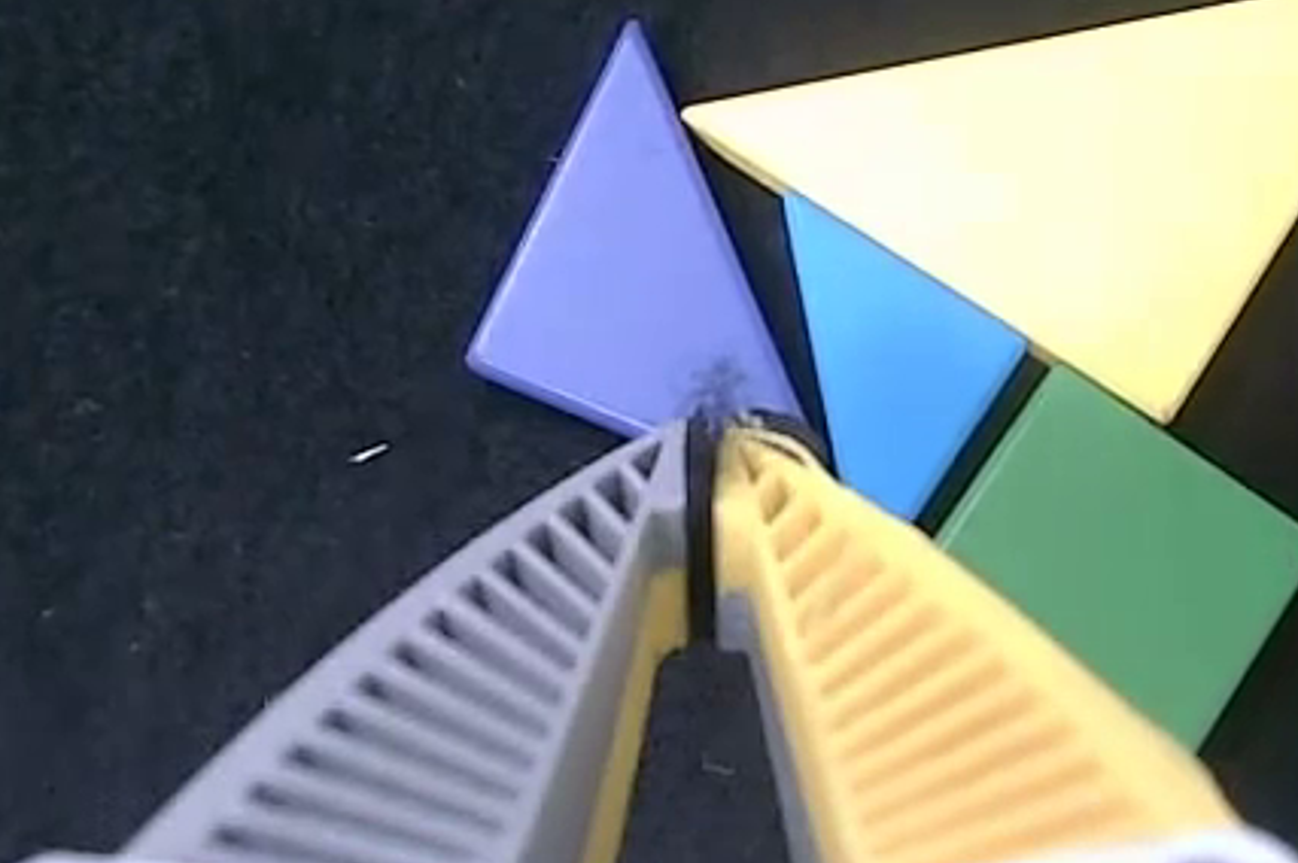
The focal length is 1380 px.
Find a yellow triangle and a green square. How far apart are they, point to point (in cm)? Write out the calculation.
Yellow triangle: at (1101, 186), depth: about 16.4 cm
Green square: at (1095, 521), depth: about 15.2 cm
Gap in the image plane: about 3.7 cm
Depth gap = 16.4 - 15.2 = 1.2 cm
Straight-line distance = sqrt(gap in the image plane^2 + depth gap^2) = sqrt(3.7^2 + 1.2^2) = 3.9 cm
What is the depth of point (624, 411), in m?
0.157
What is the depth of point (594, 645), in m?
0.098
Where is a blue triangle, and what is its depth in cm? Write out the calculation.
Position in the image: (621, 317)
Opposite edges: (483, 314), (719, 216)
Apparent size = sqrt((719 - 483)^2 + (314 - 216)^2) = 256 px
Physical size: about 3.0 cm
Depth = focal length * physical size / apparent size = 1380 * 3.0 / 256 = 16.2 cm
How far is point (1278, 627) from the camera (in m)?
0.157
